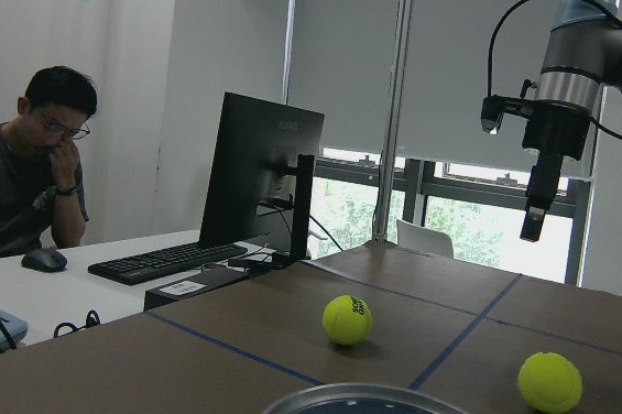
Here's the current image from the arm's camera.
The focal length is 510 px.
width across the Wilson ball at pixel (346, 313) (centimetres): 6.7
